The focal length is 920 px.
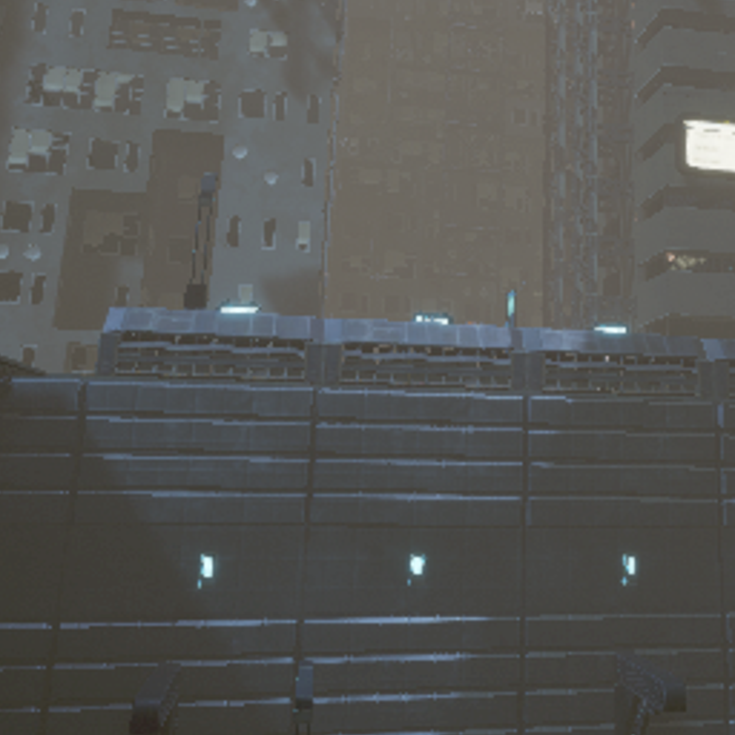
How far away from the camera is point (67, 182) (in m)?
40.8

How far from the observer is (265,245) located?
41269 mm

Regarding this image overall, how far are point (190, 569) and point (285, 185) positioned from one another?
67.0ft

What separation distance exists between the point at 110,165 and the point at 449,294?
31052 mm

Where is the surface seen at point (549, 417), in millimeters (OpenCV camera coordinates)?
(5440, 1373, 26810)

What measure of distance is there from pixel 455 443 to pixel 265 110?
71.4ft

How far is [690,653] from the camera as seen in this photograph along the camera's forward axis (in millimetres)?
26468

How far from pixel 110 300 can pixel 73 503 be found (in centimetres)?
1773

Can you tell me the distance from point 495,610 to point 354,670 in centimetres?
404

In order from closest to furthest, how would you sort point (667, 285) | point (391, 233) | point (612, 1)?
point (667, 285) → point (612, 1) → point (391, 233)

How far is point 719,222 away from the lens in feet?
131

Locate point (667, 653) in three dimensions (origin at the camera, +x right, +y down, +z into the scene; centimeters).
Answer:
(864, 795, 2643)

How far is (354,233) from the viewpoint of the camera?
68.4 metres

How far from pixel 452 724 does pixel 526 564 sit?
448cm

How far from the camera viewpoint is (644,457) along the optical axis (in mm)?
26886

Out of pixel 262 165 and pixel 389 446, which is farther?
pixel 262 165

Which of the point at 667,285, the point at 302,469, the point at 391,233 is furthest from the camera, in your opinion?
the point at 391,233

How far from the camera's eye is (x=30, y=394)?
85.1ft

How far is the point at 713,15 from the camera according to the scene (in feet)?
135

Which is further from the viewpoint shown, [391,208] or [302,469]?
[391,208]

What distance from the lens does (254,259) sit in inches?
1617

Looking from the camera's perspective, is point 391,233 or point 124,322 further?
point 391,233

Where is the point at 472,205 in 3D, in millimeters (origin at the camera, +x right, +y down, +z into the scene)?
(8075, -12349, 67690)
